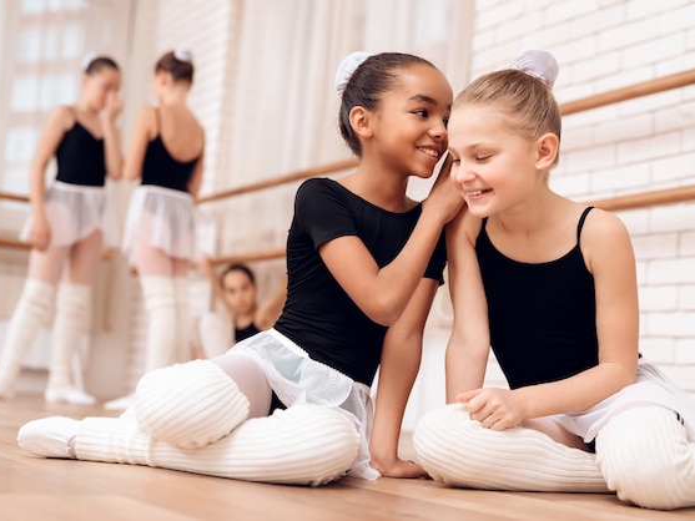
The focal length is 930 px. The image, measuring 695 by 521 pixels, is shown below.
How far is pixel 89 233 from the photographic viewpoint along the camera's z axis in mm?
3407

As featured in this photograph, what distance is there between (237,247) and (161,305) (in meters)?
0.82

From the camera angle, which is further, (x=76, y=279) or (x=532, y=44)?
(x=76, y=279)

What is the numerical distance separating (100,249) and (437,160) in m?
2.29

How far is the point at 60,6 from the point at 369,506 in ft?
12.6

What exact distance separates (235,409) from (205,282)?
9.50ft

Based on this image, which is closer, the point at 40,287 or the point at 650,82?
the point at 650,82

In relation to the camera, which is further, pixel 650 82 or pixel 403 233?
pixel 650 82

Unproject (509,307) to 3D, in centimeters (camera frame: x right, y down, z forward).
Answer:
(25, 7, 146)

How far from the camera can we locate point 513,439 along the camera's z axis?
50.8 inches

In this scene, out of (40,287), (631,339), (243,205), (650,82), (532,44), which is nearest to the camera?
(631,339)

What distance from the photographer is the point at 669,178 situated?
2.29 metres

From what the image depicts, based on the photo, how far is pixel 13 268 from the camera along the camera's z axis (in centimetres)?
421

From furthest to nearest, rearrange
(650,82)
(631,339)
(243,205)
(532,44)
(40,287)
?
(243,205) → (40,287) → (532,44) → (650,82) → (631,339)

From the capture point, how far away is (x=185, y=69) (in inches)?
124

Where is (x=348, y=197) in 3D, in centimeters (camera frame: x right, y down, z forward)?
(0, -10, 147)

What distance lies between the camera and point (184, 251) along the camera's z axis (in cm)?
314

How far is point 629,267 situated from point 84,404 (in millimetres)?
2449

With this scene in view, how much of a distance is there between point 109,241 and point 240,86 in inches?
38.9

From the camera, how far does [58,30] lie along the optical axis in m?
4.34

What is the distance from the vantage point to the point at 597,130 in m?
2.50

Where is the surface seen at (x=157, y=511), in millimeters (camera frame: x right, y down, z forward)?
(-186, 246, 908)

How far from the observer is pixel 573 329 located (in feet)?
4.67
